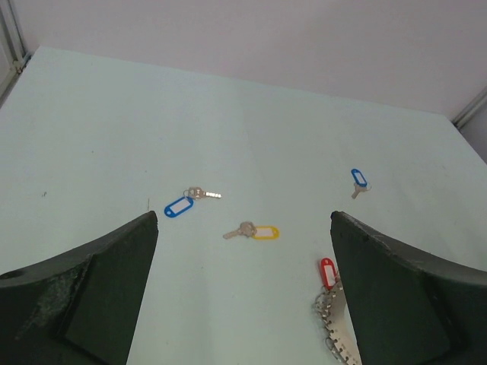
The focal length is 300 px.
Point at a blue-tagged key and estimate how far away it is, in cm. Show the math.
Pixel: (176, 208)
Edge pixels: (165, 214), (192, 199)
Span in pixels = sqrt((192 - 165)^2 + (214 - 199)^2) = 31 px
Real span: about 4.8 cm
Distance = focal length * real span / span in pixels = 300 * 4.8 / 31 = 46.5 cm
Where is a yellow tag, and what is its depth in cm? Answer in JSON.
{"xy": [266, 232], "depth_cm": 46.7}
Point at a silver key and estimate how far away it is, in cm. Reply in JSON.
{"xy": [247, 230], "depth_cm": 45.8}
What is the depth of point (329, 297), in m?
0.423
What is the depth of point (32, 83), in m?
0.525
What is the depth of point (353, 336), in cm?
39.9
